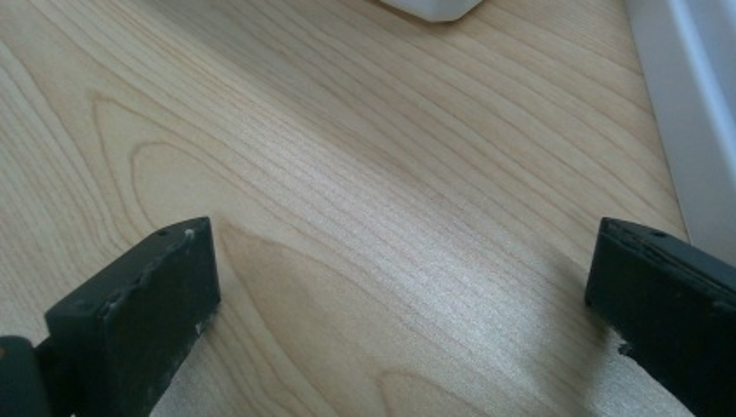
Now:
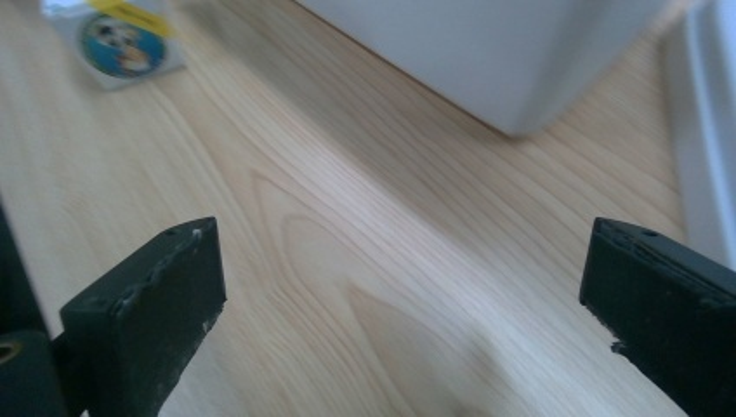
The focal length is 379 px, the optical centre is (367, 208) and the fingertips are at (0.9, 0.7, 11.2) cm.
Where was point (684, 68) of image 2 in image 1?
out of view
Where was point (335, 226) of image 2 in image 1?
[205, 150]
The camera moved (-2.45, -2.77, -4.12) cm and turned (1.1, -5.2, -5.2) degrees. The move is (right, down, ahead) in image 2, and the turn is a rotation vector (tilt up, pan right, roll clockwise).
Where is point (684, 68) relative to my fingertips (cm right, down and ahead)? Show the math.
Same point in image 1: out of view, so can't triangulate
Depth by eye ≈ 18.1 cm
Right of the camera ≈ 15.3 cm
Down from the camera ≈ -6.7 cm
From the fingertips = (right, down, depth) - fingertips = (15.3, -6.7, 18.1) - (0.9, 0.7, 11.2) = (14.4, -7.4, 6.9) cm
Between the fingers? no
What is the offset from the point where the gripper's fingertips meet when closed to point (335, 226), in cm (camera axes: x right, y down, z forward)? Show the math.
Same point in image 1: (205, 150)
Lens distortion: small
Without the rotation = (205, 150) rotated by (-1.1, 5.2, 5.2) degrees = (250, 147)
Disparity in x = 250 - 335 = -85 px
Pixels from centre = 250 - 367 = -117 px
Depth = (focal length · move right - pixels from centre · move ahead) / disparity = (379 · (-2.45) - (-117) · (-4.12)) / (-85) = (-928.55 - 482.04) / (-85) = -1410.59 / (-85) = 16.6 cm
Right of the camera = (x - centre x) · depth / focal length = (335 - 367) · 16.6 / 379 = -1.4 cm
Down from the camera = (y - centre y) · depth / focal length = (226 - 208) · 16.6 / 379 = 0.8 cm
From the fingertips = (right, down, depth) - fingertips = (-1.4, 0.8, 16.6) - (0.9, 0.7, 11.2) = (-2.3, 0.1, 5.4) cm
Between the fingers? no
